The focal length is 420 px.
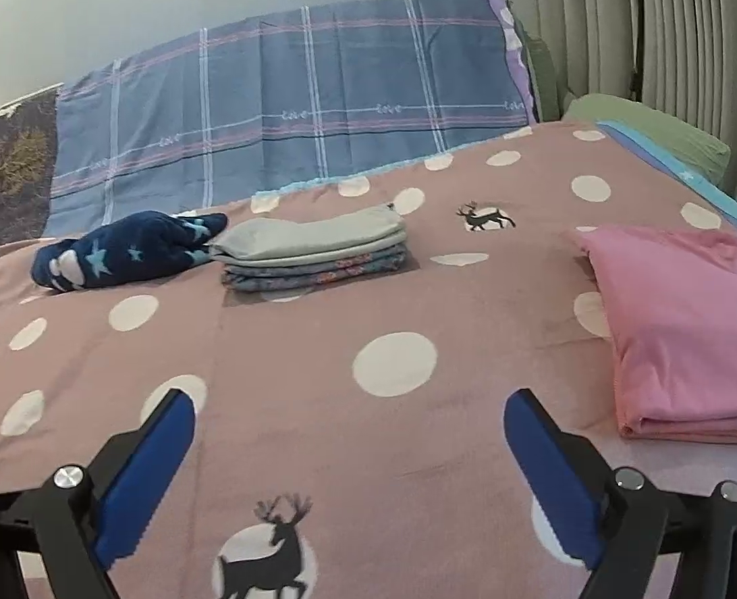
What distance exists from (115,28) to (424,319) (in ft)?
4.57

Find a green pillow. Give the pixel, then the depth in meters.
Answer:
(651, 133), 0.668 meters

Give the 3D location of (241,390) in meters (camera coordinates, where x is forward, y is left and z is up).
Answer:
(0.343, 0.109, -0.080)

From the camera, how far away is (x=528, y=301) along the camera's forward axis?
36.7 centimetres

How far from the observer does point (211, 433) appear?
12.11 inches

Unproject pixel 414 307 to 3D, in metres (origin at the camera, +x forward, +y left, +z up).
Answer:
(0.389, -0.043, -0.008)

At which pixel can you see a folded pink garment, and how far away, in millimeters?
(692, 332), 240 millimeters

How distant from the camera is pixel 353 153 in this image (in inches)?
39.48

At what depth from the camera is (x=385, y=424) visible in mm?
293

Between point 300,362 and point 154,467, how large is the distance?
27.4 cm

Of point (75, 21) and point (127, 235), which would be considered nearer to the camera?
point (127, 235)

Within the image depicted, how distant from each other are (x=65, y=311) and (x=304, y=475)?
460mm

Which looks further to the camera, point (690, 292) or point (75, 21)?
point (75, 21)

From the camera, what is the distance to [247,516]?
0.25 meters

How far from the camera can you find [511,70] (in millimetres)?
1024

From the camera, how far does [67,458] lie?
0.28 m

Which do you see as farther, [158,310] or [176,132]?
[176,132]

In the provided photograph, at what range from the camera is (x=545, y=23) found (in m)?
1.15

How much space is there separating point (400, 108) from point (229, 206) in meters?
0.52
